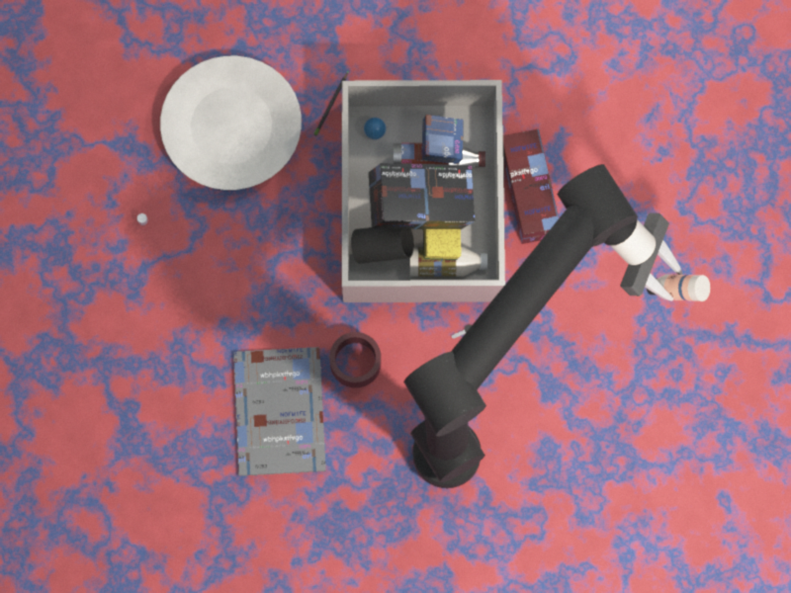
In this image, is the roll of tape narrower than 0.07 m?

no

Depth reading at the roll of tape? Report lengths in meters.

4.80 m

